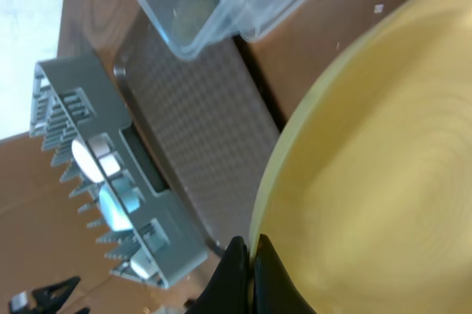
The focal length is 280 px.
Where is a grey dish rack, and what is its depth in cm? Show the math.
Position in the image: (79, 109)
Edges: (43, 61), (174, 283)
Apparent size = √((174 − 43)² + (283 − 61)²) = 258 px
Actual size ≈ 47.0 cm
Distance from the camera = focal length × actual size / apparent size = 280 × 47.0 / 258 = 51.0 cm
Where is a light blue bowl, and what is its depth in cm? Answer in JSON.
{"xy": [112, 209], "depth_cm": 55.9}
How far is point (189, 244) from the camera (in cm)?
57.3
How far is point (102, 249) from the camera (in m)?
1.050
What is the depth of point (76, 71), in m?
0.523
